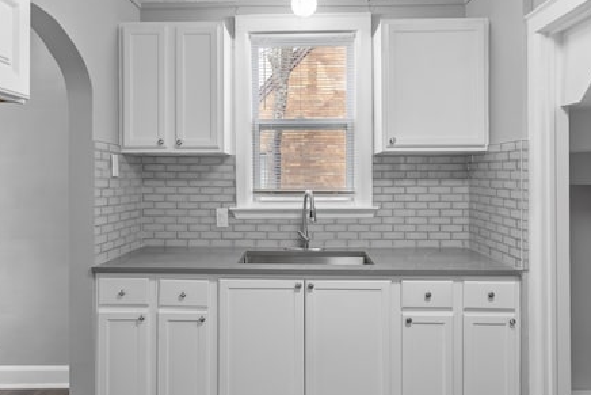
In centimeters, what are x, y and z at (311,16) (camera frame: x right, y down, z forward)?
(10, -116, 328)

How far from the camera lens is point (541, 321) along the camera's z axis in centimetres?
254

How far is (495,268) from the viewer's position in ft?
8.94

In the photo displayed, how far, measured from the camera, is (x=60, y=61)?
105 inches

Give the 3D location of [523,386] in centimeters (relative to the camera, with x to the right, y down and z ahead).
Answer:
(118, 97, 269)

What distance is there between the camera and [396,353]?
8.97ft

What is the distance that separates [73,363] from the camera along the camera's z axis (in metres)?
2.80

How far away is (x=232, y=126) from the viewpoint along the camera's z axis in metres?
3.37

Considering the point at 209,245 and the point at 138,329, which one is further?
the point at 209,245

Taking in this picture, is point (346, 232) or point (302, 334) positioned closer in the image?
point (302, 334)

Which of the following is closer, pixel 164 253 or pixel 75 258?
pixel 75 258

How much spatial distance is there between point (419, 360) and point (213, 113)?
1823 mm

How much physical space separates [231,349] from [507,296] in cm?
147

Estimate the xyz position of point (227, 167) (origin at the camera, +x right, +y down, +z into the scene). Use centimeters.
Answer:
(-46, -20, 349)

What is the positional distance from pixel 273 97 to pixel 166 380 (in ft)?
6.18

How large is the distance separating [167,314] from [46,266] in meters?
1.24

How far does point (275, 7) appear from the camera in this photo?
338 cm

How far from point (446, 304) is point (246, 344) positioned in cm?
108

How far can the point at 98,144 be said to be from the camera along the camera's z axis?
2.83m

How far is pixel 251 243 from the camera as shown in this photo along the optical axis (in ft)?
11.4

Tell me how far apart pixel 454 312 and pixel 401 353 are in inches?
13.8
